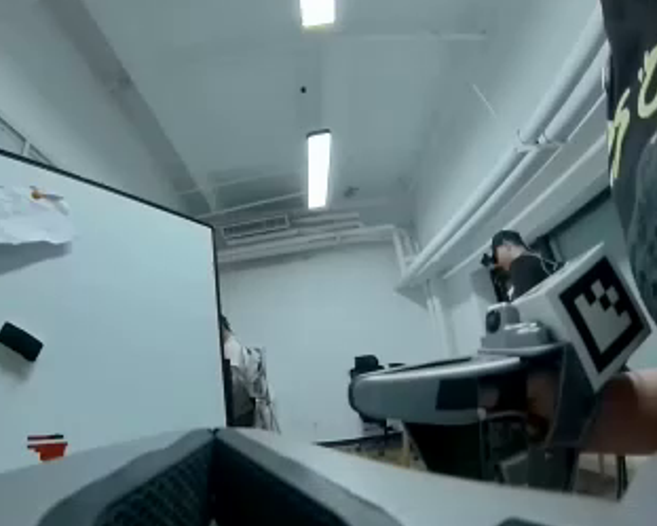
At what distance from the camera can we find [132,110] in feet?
8.583

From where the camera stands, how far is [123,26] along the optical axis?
6.009 feet

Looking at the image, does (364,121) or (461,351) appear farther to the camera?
(461,351)

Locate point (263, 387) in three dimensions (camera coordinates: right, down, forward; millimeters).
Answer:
(-426, 887, 2148)

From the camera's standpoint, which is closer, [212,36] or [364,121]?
[212,36]

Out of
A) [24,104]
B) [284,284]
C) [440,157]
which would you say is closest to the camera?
[24,104]

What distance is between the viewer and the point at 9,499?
0.034m

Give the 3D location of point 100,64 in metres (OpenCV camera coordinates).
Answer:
(-1.828, -1.830, 2.063)

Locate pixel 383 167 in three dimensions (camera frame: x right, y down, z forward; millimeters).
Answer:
(737, -1216, 4260)

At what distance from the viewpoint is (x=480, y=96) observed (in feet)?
9.270

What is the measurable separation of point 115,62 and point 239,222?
8.859 ft

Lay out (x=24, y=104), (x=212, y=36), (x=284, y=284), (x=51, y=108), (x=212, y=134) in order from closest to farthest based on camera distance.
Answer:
(x=24, y=104) → (x=51, y=108) → (x=212, y=36) → (x=212, y=134) → (x=284, y=284)

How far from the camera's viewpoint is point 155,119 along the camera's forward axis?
9.140ft

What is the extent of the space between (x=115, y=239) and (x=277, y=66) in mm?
2485

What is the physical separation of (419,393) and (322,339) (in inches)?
162.96

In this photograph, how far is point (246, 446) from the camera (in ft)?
0.283

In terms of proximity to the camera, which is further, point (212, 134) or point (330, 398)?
point (330, 398)

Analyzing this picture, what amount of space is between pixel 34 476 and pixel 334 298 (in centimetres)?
444.2

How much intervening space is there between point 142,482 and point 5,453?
2.636 ft

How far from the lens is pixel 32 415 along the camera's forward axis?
0.475 m

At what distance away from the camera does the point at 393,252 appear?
4827mm

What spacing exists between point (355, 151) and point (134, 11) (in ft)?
9.006

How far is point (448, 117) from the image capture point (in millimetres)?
3490
